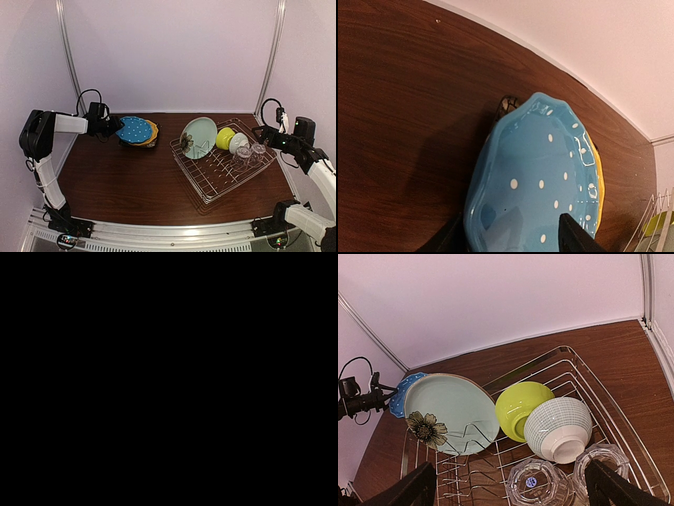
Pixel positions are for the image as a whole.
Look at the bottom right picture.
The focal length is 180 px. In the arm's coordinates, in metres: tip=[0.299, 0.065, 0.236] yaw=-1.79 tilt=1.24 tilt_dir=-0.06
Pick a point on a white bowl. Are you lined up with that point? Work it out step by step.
White bowl: pixel (558, 430)
Spot straight below the gripper: (554, 494)
Offset right in the image ≈ 0.015 m
Offset up in the image ≈ 0.083 m
Image right, in the arm's axes = (cos(yaw), sin(yaw)) = (cos(-1.79), sin(-1.79)) = (-0.217, -0.976)
Image up, in the arm's axes = (-sin(yaw), cos(yaw)) = (0.976, -0.217)
Move = offset right × image right + offset up × image up = 0.015 × (-0.217, -0.976) + 0.083 × (0.976, -0.217) = (0.078, -0.033) m
Goal = tip + move = (0.299, 0.065) + (0.078, -0.033) = (0.377, 0.032) m
Distance to move = √(0.078² + (-0.033)²) = 0.085 m
Lined up (within 0.02 m)? 0.085 ≥ 0.02, so no
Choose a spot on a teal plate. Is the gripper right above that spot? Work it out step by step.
Teal plate: pixel (451, 411)
Spot straight below the gripper: (554, 494)
Offset right in the image ≈ -0.177 m
Offset up in the image ≈ 0.164 m
Image right, in the arm's axes = (cos(yaw), sin(yaw)) = (cos(-1.79), sin(-1.79)) = (-0.217, -0.976)
Image up, in the arm's axes = (-sin(yaw), cos(yaw)) = (0.976, -0.217)
Move = offset right × image right + offset up × image up = -0.177 × (-0.217, -0.976) + 0.164 × (0.976, -0.217) = (0.198, 0.137) m
Goal = tip + move = (0.299, 0.065) + (0.198, 0.137) = (0.497, 0.202) m
Distance to move = √(0.198² + 0.137²) = 0.241 m
Lined up (within 0.02 m)? 0.241 ≥ 0.02, so no
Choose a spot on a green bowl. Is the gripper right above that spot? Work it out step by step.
Green bowl: pixel (516, 403)
Spot straight below the gripper: (554, 494)
Offset right in the image ≈ -0.041 m
Offset up in the image ≈ 0.143 m
Image right, in the arm's axes = (cos(yaw), sin(yaw)) = (cos(-1.79), sin(-1.79)) = (-0.217, -0.976)
Image up, in the arm's axes = (-sin(yaw), cos(yaw)) = (0.976, -0.217)
Move = offset right × image right + offset up × image up = -0.041 × (-0.217, -0.976) + 0.143 × (0.976, -0.217) = (0.148, 0.009) m
Goal = tip + move = (0.299, 0.065) + (0.148, 0.009) = (0.447, 0.074) m
Distance to move = √(0.148² + 0.009²) = 0.148 m
Lined up (within 0.02 m)? 0.148 ≥ 0.02, so no
